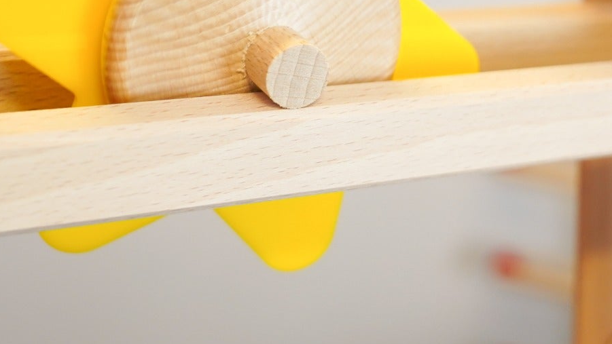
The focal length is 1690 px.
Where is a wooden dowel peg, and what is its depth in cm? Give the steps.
Location: (286, 67)
Edge pixels: (251, 35), (319, 95)
Size in the image = √((319 − 251)² + (95 − 35)²) = 91 px
Real size ≈ 2.3 cm
Depth = focal length × real size ÷ size in the image = 1690 × 2.3 ÷ 91 = 42.7 cm
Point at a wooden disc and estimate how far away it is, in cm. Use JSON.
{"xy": [248, 0], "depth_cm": 43.5}
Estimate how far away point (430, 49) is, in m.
0.477
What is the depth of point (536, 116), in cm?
44.3
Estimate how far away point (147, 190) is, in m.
0.411
